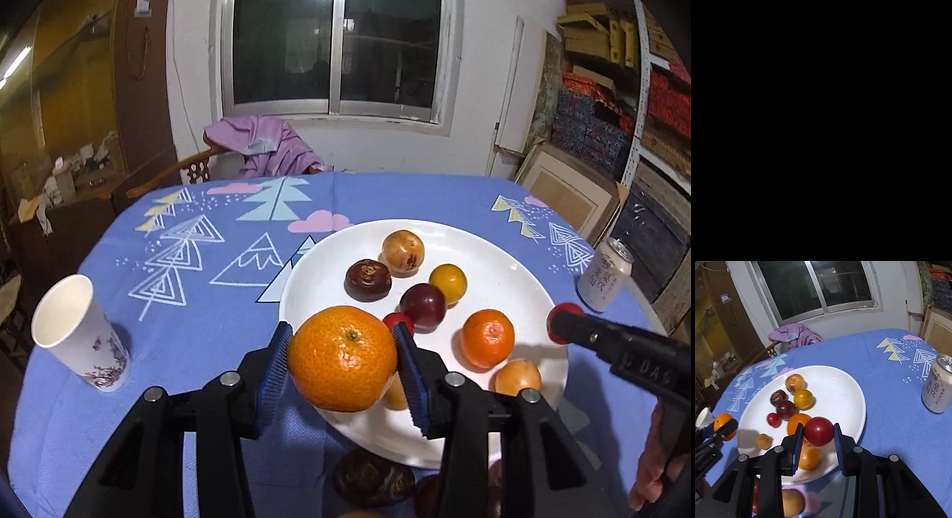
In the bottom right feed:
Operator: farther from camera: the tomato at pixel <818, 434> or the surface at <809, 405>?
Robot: surface at <809, 405>
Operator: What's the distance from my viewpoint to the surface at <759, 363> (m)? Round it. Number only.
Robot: 0.51
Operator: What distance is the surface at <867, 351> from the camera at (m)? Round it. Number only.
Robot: 0.33
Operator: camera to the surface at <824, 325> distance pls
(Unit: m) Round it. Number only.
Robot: 1.12
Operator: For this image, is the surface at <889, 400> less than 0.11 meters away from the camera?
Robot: No
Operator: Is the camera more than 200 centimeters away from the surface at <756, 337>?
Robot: No
